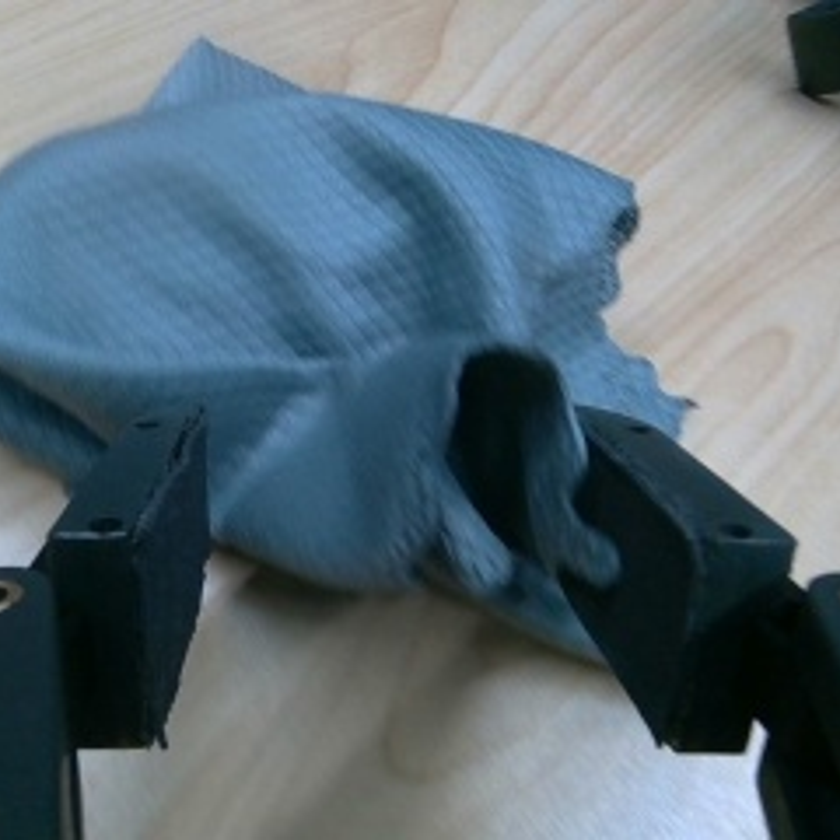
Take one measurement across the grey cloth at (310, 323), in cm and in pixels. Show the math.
Actual size ≈ 6.7 cm
Opposite edges: (226, 543), (395, 105)
Size in pixels = √((395 - 226)² + (543 - 105)²) = 469 px
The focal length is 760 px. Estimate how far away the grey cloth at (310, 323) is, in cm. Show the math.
Distance = focal length × actual size / size in pixels = 760 × 6.7 / 469 = 10.9 cm
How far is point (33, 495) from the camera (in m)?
0.119
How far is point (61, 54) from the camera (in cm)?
19.3
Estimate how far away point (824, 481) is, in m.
0.141
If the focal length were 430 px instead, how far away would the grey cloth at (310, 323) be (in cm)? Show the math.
Distance = focal length × actual size / size in pixels = 430 × 6.7 / 469 = 6.1 cm
